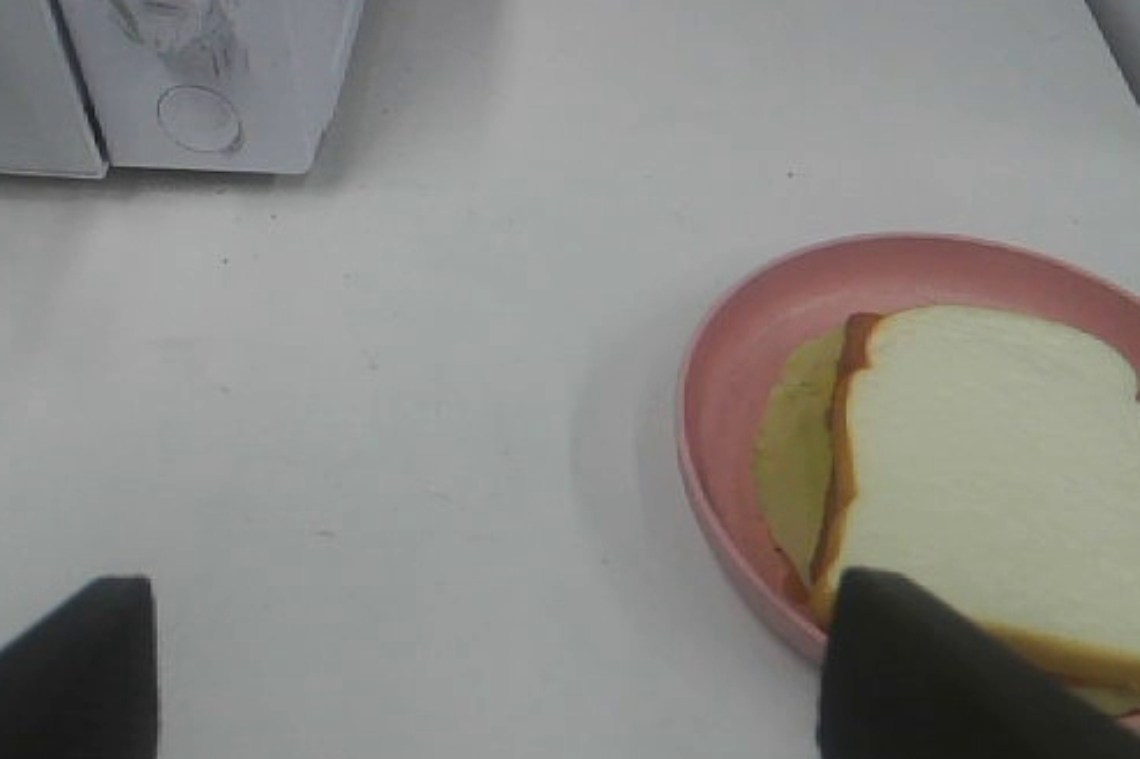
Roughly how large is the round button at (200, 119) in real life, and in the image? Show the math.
Physical span ≈ 3.5 cm
Edges: (160, 119), (239, 119)
Span in the image = 239 - 160 = 79 px
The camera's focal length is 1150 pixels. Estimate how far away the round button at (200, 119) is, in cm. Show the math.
Distance = focal length × physical span / span in the image = 1150 × 3.5 / 79 = 50.9 cm
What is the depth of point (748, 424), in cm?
43.4
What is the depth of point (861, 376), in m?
0.399
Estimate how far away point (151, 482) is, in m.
0.434
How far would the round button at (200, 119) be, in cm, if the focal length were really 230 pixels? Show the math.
Distance = focal length × physical span / span in the image = 230 × 3.5 / 79 = 10.2 cm
